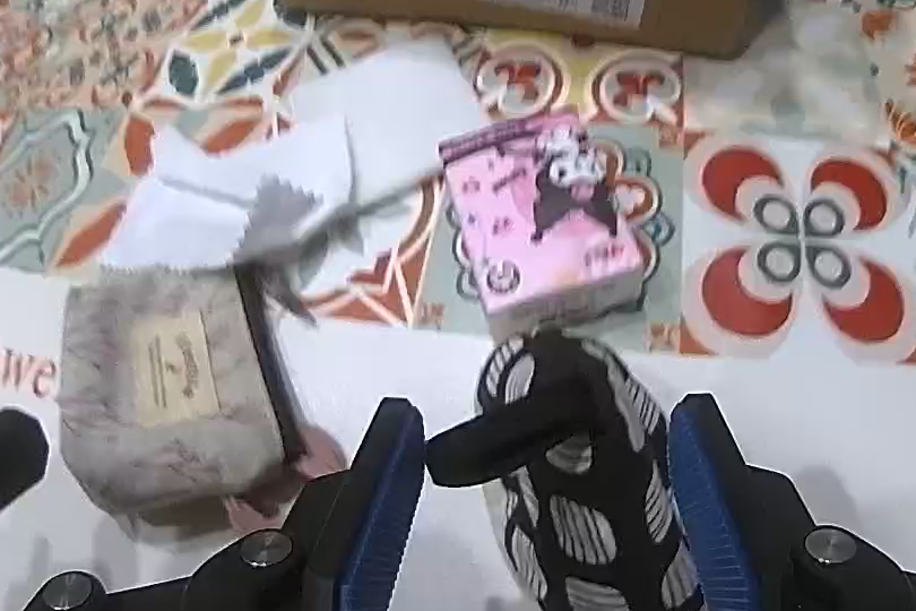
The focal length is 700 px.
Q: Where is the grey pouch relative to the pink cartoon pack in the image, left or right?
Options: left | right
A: left
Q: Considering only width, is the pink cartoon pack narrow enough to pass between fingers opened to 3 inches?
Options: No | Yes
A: Yes
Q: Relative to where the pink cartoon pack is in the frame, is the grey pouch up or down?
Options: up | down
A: down
